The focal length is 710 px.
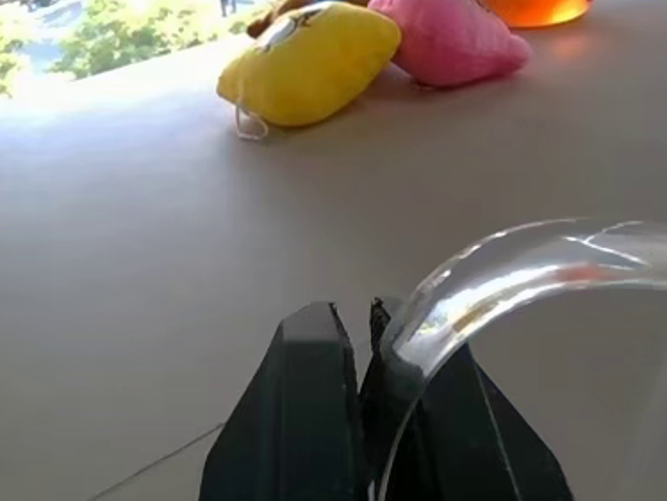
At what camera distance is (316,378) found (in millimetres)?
74

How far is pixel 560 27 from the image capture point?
23.13 inches

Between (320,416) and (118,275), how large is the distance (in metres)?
0.249

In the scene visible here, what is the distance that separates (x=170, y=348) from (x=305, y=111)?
221 mm

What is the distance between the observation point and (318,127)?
435 millimetres

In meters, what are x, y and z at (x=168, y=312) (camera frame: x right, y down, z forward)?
(-0.065, 0.025, 0.274)

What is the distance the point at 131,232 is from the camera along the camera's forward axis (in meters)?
0.334

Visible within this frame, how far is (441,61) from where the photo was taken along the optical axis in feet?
1.535

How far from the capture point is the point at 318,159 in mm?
394

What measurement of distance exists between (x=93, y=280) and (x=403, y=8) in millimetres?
274

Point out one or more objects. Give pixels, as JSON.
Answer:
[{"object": "curved glass handle", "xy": [550, 264]}]

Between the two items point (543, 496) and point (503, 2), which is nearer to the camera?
point (543, 496)

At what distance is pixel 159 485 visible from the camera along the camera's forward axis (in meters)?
0.199

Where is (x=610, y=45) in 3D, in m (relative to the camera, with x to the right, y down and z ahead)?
(0.202, -0.149, 0.534)

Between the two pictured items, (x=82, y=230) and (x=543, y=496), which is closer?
(x=543, y=496)

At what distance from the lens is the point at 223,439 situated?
0.070 m

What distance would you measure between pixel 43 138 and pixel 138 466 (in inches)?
12.51

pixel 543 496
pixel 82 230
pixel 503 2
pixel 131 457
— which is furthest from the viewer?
pixel 503 2
